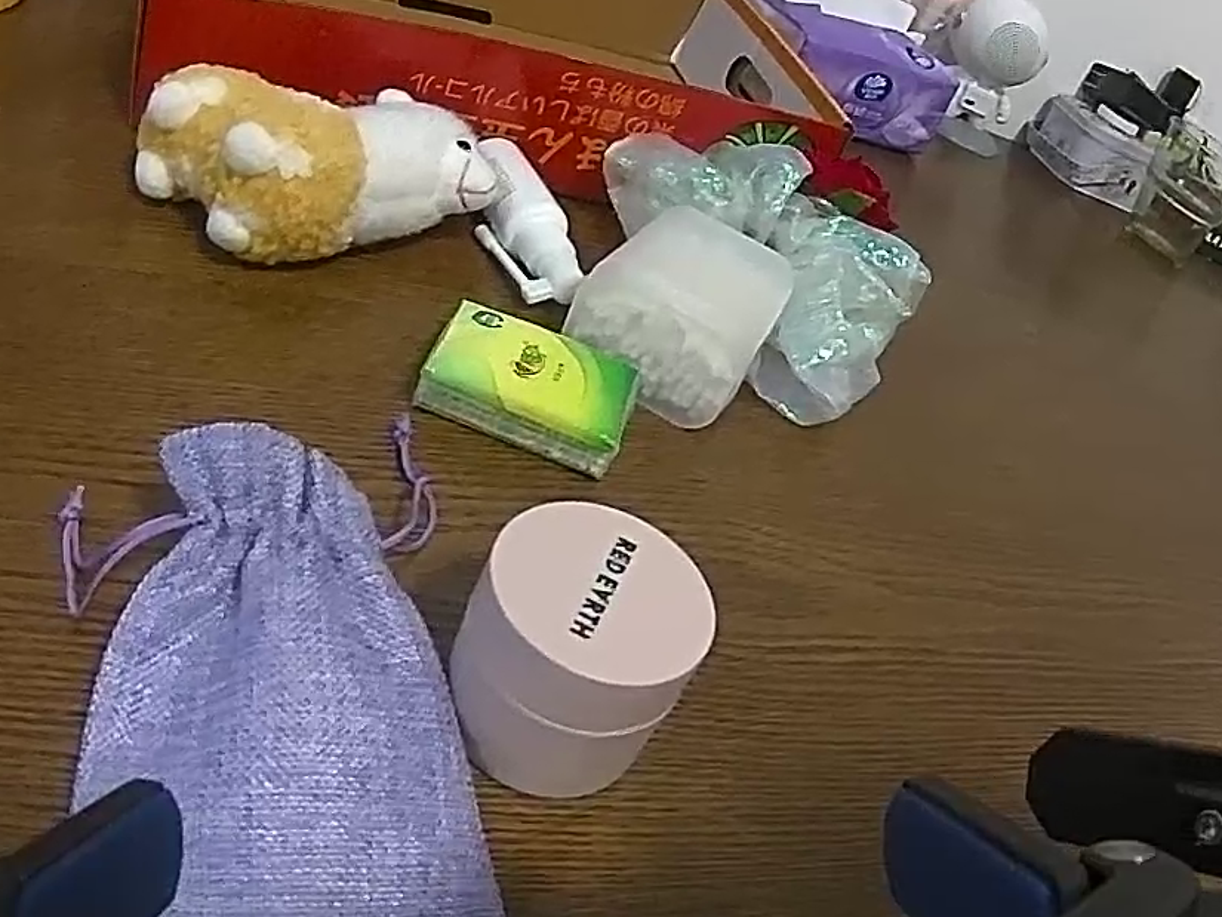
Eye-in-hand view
Is it correct to say that the green packet at (516, 379) sits nearer to the camera than the lilac drawstring pouch?
no

If you flipped this picture across its horizontal axis, on which side of the green packet at (516, 379) would the lilac drawstring pouch be: left or right?
left

Which way would a fan aimed from the green packet at (516, 379) at the lilac drawstring pouch push the air, right or left as seen by the camera?
left

